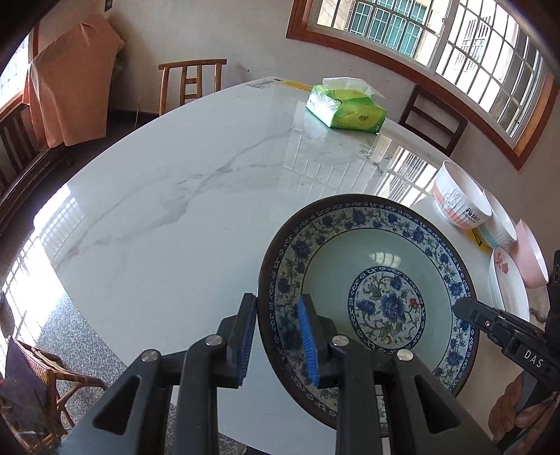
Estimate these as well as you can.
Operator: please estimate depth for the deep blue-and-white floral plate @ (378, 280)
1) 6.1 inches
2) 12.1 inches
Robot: 1) 6.1 inches
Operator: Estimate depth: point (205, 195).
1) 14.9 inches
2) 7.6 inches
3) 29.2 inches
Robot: 2) 7.6 inches
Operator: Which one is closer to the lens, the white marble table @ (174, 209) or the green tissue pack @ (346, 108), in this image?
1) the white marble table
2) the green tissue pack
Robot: 1) the white marble table
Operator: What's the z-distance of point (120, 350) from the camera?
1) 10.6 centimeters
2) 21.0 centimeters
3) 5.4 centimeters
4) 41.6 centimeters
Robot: 1) 10.6 centimeters
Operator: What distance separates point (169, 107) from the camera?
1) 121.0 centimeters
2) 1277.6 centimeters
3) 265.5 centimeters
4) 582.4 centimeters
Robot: 1) 121.0 centimeters
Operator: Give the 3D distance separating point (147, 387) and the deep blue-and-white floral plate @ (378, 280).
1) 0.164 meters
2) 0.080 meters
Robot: 1) 0.164 meters
